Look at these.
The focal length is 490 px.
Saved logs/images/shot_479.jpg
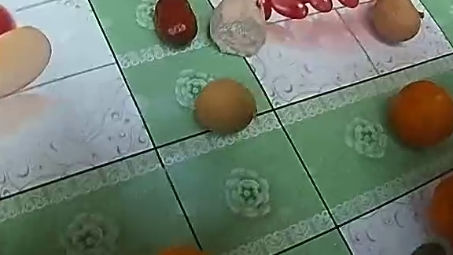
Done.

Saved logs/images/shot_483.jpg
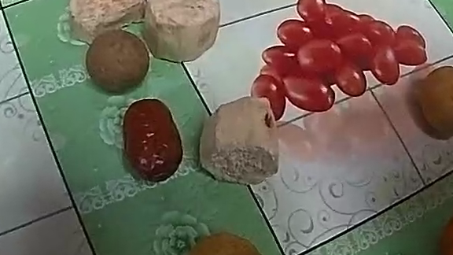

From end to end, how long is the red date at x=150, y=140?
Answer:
About 29 mm.
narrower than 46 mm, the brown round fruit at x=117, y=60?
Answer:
Yes.
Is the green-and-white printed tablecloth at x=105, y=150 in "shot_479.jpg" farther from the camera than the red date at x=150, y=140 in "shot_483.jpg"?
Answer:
Yes.
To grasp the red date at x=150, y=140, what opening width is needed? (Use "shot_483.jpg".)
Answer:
About 20 mm.
